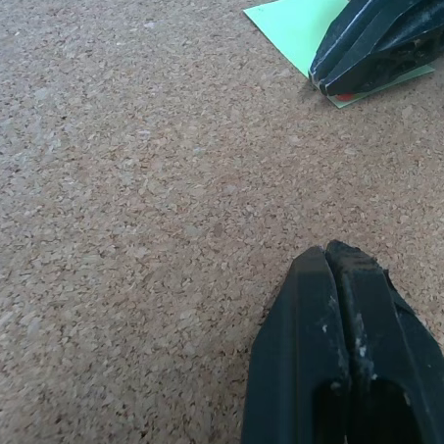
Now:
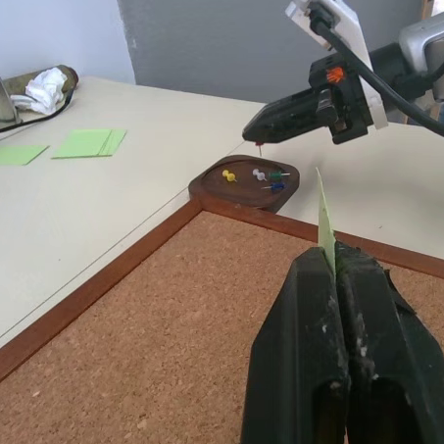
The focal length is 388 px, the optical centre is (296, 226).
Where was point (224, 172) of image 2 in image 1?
out of view
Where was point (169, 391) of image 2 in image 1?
[180, 7]
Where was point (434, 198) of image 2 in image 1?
out of view
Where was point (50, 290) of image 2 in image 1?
out of view
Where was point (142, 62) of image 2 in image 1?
out of view
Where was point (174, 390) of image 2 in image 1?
[187, 8]
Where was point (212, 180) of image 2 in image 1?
out of view
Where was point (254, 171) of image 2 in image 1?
out of view
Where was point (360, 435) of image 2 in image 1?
on the gripper
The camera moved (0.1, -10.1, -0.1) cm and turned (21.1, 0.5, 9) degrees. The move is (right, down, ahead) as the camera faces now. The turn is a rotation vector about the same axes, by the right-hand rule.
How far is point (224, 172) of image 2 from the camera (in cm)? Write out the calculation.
In image 1: out of view, so can't triangulate
Depth ≈ 37.8 cm
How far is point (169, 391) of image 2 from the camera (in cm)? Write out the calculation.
In image 1: (180, 7)
Lens distortion: too large to triangulate
Depth ≈ 18.8 cm
